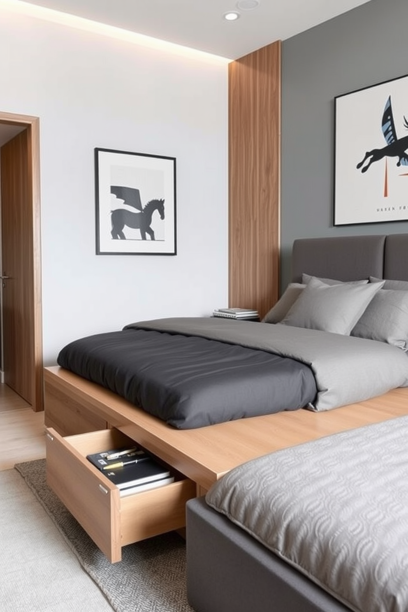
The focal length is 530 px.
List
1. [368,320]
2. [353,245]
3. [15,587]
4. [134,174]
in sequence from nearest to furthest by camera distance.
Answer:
[15,587], [368,320], [353,245], [134,174]

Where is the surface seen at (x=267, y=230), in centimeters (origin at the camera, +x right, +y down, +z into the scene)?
(50, -59, 414)

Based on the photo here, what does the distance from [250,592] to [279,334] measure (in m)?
1.49

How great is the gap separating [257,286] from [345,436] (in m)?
2.85

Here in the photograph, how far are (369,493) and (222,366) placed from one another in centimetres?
106

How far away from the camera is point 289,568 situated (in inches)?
42.9

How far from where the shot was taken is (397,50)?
10.4ft

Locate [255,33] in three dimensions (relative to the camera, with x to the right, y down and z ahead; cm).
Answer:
(37, -198, 384)

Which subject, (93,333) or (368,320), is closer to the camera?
(368,320)

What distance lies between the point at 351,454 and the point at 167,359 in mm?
1081

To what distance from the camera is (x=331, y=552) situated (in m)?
1.00

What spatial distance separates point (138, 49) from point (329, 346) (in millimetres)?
2841

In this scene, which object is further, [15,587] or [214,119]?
[214,119]

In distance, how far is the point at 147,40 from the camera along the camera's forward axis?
13.0 ft

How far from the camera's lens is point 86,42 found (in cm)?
370

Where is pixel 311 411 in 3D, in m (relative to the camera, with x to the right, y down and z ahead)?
(0.42, 0.41, 2.08)

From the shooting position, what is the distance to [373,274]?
322 cm

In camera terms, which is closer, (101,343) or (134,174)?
(101,343)

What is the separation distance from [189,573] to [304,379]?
89 cm

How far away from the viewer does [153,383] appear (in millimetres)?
2010

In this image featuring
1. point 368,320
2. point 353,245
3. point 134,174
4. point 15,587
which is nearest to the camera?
point 15,587

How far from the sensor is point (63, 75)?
11.9 ft

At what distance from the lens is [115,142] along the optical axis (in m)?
3.88
